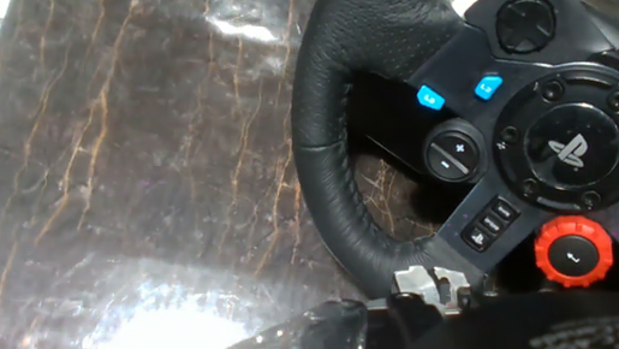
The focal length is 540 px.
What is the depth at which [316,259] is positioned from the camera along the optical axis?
38.6 cm

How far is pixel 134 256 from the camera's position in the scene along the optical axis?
1.230 ft

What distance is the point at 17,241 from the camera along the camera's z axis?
371mm

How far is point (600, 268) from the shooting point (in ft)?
0.852

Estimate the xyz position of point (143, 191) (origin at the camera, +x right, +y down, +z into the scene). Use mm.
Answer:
(-116, 12, 389)

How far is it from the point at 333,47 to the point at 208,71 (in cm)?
18.5

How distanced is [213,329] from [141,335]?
0.045m

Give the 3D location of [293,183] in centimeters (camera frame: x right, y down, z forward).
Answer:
(-1.1, 0.7, 40.2)

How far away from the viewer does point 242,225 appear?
15.29 inches

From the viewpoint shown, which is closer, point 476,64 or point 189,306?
point 476,64

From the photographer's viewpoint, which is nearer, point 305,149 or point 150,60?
point 305,149

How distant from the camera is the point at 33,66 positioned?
1.345ft

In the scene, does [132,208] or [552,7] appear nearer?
[552,7]

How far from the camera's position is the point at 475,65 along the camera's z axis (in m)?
0.256

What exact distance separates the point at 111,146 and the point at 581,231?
31.0 cm

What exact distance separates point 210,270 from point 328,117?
6.17 inches

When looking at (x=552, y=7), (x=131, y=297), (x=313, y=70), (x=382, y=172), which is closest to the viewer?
(x=552, y=7)

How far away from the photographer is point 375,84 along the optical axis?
299mm

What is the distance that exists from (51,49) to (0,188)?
0.109 metres

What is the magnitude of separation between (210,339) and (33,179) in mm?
165

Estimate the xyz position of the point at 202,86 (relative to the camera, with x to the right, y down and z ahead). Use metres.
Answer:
(-0.081, -0.067, 0.418)

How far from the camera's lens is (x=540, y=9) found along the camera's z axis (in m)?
0.236

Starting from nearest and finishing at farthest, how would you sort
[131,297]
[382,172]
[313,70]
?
[313,70]
[131,297]
[382,172]
